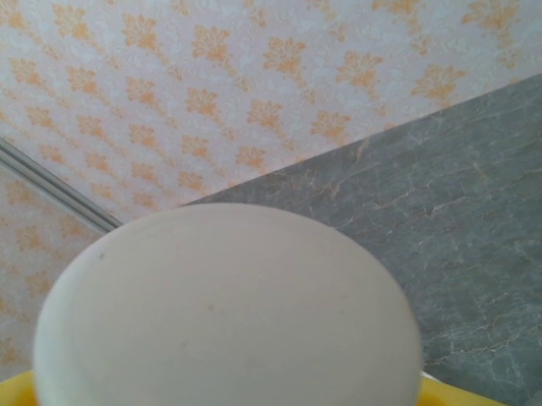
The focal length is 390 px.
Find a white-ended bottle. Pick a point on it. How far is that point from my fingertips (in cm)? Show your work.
Where the fingertips would meet: pixel (232, 368), depth ≈ 9.3 cm
White-ended bottle: pixel (227, 324), depth ≈ 6.0 cm
Ahead = object depth − fingertip depth = 6.0 − 9.3 = -3.3 cm
Right of the fingertips ≈ -0.1 cm
Down from the fingertips ≈ -1.9 cm
Distance = √(ahead² + right² + down²) = √((-3.3)² + (-0.1)² + (-1.9)²) = 3.8 cm
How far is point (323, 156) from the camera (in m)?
0.57
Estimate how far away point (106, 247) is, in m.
0.07
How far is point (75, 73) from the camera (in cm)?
57.3
